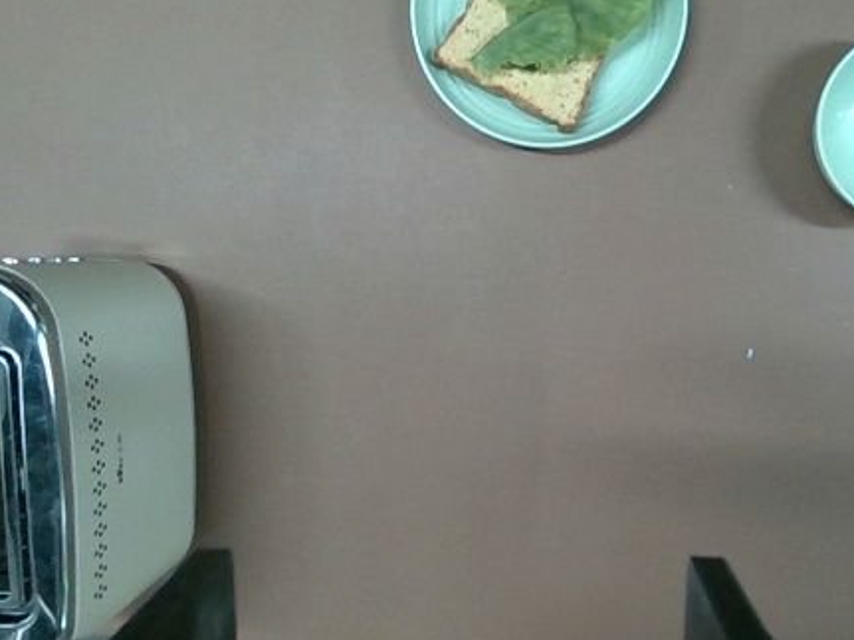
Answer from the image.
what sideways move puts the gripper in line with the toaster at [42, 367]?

Left: 25.5 cm.

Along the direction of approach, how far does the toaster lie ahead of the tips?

About 26.9 cm.

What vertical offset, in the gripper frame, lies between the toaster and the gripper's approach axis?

Up: 0.5 cm.

